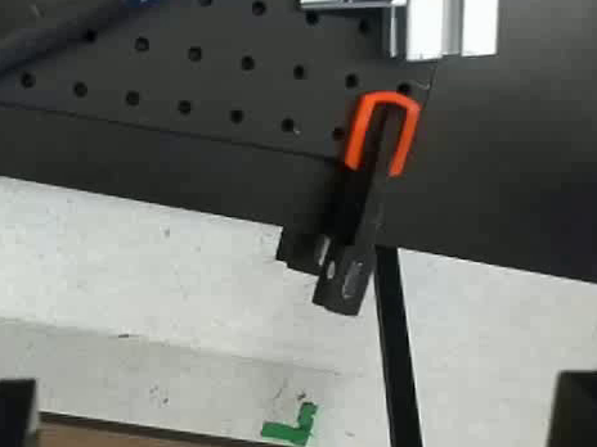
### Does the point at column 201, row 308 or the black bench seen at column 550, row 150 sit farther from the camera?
point at column 201, row 308

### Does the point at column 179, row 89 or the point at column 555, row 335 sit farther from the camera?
point at column 555, row 335

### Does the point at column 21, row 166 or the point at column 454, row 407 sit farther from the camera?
point at column 454, row 407

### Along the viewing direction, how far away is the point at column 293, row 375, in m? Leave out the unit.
1.31

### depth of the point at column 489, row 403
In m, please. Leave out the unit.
1.33

